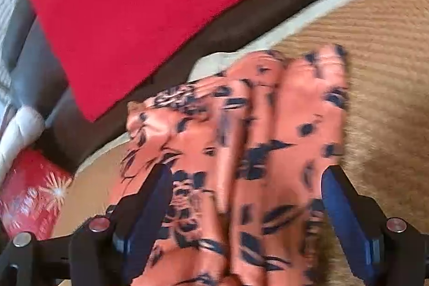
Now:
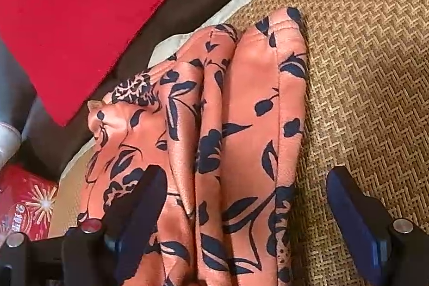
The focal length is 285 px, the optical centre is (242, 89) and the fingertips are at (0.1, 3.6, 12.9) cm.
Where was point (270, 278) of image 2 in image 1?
[297, 276]
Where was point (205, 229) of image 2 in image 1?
[246, 228]
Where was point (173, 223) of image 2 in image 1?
[215, 222]
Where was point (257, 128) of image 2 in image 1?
[299, 147]
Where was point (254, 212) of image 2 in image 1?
[291, 218]
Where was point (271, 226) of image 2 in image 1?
[304, 231]
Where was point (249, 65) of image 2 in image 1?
[295, 91]
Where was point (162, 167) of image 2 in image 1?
[207, 171]
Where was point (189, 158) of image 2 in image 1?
[234, 166]
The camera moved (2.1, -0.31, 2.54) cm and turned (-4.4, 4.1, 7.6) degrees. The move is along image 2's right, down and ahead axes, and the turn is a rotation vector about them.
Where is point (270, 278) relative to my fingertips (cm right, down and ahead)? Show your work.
In image 1: (297, 276)
Lens distortion: significant, but it mostly cancels in the depth
Corrected for the turn = (297, 276) rotated by (4.4, -4.1, -7.6) degrees = (296, 237)
Parallax in y = 237 - 278 = -41 px
Pixels from centre = 237 - 89 = 148 px
Depth = (focal length * move down - pixels from centre * move ahead) / parallax = (285 * (-0.31) - 148 * 2.54) / (-41) = (-88.35 - 375.92) / (-41) = -464.27 / (-41) = 11.3 cm
Right of the camera ~ 1.3 cm
Down from the camera ~ 9.0 cm
From the fingertips = (right, down, depth) - fingertips = (1.3, 9.0, 11.3) - (0.1, 3.6, 12.9) = (1.2, 5.4, -1.6) cm
Between the fingers? no
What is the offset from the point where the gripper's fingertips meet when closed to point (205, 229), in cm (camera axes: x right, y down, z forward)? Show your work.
In image 1: (246, 228)
Lens distortion: too large to triangulate
Estimated depth ~ 13.9 cm
Right of the camera ~ -2.0 cm
Down from the camera ~ 7.5 cm
From the fingertips = (right, down, depth) - fingertips = (-2.0, 7.5, 13.9) - (0.1, 3.6, 12.9) = (-2.1, 3.9, 1.0) cm
Between the fingers? no
